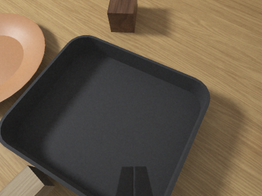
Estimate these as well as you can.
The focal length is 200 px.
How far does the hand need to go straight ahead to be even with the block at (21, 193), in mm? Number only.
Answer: 165
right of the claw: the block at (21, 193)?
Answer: Nope.
